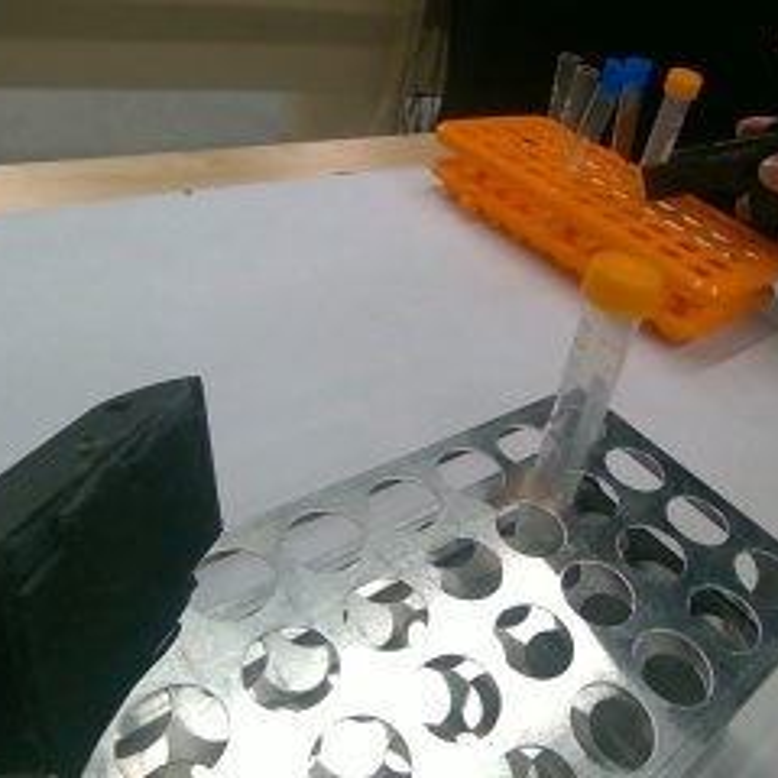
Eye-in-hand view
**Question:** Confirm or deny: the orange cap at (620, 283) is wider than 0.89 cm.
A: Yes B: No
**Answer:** A

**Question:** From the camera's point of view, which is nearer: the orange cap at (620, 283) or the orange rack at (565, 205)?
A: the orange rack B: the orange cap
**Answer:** B

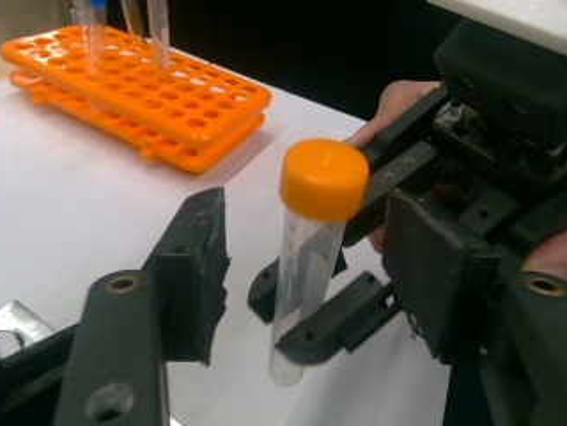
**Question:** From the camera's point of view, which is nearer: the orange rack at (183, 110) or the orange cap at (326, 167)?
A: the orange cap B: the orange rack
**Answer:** A

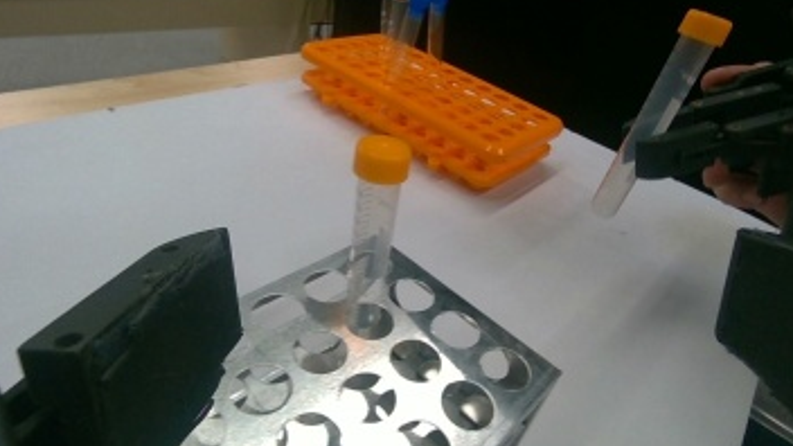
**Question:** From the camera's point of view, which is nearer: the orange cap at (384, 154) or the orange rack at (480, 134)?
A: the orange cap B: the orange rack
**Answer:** A

